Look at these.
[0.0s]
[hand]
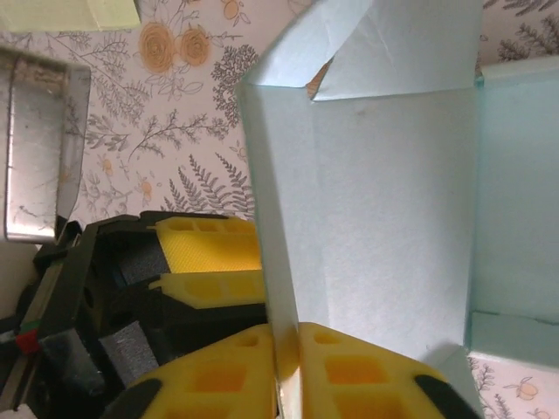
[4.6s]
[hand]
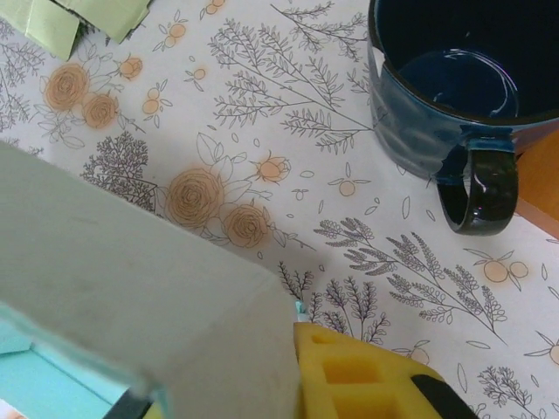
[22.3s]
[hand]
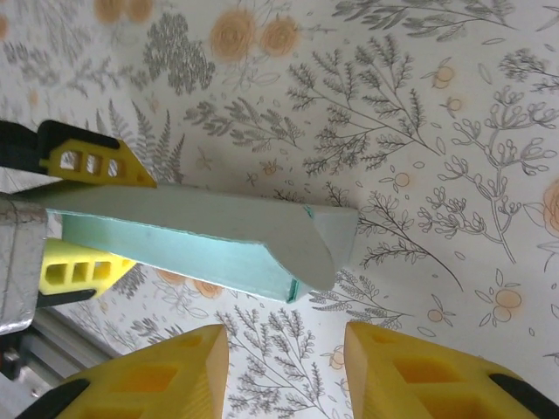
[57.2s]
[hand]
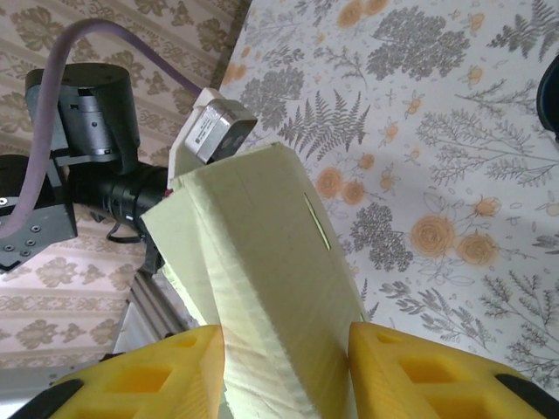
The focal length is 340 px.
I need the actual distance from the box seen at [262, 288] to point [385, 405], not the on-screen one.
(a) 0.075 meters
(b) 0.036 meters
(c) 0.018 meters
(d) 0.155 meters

(b) 0.036 meters

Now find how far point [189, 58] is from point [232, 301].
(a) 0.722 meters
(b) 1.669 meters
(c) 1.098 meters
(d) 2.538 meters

(a) 0.722 meters

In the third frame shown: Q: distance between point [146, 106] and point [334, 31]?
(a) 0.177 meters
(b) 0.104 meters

(a) 0.177 meters

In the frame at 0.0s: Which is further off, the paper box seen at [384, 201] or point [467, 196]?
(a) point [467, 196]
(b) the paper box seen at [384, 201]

(a) point [467, 196]

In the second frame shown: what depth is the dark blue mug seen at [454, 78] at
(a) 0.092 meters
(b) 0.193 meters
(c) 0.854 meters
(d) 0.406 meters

(b) 0.193 meters

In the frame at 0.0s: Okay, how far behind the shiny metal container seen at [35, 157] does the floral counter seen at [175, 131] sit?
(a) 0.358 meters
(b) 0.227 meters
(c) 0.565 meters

(b) 0.227 meters

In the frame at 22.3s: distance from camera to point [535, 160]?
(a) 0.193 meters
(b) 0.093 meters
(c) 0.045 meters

(a) 0.193 meters

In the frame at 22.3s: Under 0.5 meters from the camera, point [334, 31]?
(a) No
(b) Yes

(b) Yes

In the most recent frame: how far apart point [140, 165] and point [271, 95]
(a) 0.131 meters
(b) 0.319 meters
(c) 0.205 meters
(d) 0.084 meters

(b) 0.319 meters

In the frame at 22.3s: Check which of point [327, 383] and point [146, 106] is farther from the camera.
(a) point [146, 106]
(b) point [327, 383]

(a) point [146, 106]

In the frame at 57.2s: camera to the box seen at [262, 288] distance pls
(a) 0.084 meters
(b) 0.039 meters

(a) 0.084 meters

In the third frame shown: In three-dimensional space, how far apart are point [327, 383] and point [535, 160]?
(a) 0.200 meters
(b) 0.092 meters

(a) 0.200 meters

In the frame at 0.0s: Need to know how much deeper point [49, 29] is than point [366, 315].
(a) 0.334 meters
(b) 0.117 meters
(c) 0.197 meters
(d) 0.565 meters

(c) 0.197 meters

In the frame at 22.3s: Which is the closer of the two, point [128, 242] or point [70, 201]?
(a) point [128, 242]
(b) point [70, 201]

(b) point [70, 201]

